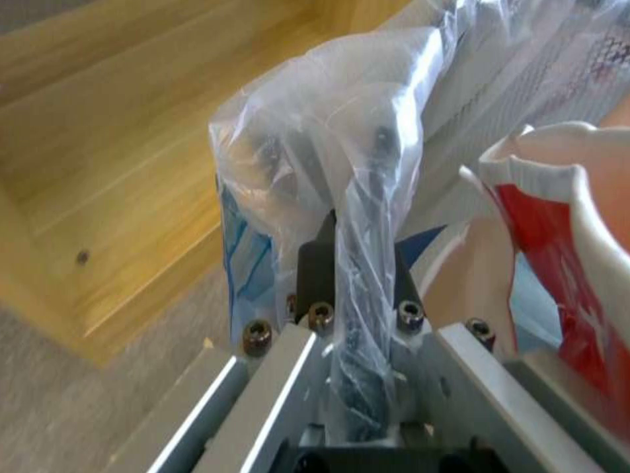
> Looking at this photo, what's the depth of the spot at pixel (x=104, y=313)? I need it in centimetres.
34.7cm.
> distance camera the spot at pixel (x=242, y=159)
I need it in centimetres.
14.0cm.
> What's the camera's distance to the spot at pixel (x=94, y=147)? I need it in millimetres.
416mm.
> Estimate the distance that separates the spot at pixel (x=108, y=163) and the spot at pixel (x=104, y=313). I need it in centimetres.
15.3cm.
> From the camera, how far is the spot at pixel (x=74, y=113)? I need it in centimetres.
42.8cm.
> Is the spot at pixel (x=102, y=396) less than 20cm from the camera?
No.
